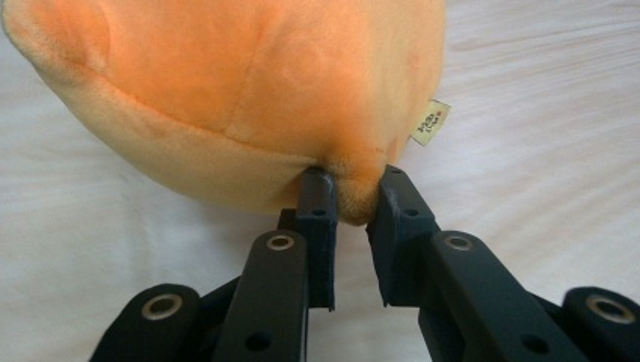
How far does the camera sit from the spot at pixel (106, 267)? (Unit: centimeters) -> About 14 centimeters
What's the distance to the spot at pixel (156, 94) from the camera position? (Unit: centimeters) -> About 8 centimeters
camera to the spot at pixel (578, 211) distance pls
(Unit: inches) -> About 6 inches
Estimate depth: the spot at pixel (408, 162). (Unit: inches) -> About 6 inches
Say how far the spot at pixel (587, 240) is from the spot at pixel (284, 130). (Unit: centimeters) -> About 14 centimeters
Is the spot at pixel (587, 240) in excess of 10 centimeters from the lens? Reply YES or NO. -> YES
